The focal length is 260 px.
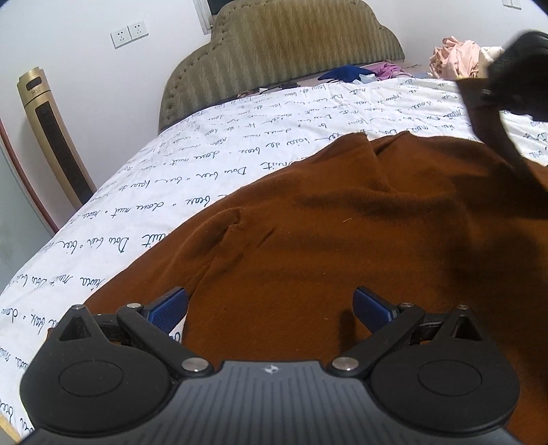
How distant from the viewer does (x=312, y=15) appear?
1170 millimetres

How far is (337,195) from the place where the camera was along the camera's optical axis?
25.0cm

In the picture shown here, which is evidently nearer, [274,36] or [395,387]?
[395,387]

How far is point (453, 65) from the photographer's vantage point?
2.190ft

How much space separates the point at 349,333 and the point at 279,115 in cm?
51.2

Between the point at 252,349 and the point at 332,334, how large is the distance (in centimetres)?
5.3

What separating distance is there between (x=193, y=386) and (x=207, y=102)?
4.283 feet

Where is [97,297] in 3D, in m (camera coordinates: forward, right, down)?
(0.211, -0.176, 0.072)

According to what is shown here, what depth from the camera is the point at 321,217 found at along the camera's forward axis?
0.239m

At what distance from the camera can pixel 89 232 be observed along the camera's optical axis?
1.028ft

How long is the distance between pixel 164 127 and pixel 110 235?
981mm

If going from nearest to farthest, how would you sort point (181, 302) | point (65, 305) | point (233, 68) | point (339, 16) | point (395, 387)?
point (395, 387), point (181, 302), point (65, 305), point (233, 68), point (339, 16)

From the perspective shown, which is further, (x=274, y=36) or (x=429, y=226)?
(x=274, y=36)

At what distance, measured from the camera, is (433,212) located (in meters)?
0.192

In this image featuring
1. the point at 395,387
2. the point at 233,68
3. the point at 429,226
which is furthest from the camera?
the point at 233,68

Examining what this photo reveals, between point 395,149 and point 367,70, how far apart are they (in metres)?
1.019

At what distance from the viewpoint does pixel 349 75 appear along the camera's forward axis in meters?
1.014

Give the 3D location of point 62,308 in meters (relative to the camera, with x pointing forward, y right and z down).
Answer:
(0.212, -0.240, 0.095)

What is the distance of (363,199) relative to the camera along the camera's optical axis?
0.231 meters

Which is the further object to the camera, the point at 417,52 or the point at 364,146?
the point at 417,52

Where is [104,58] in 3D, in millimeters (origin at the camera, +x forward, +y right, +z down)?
(797, -763, -777)

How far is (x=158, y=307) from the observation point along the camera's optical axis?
0.339 ft

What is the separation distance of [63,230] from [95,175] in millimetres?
886
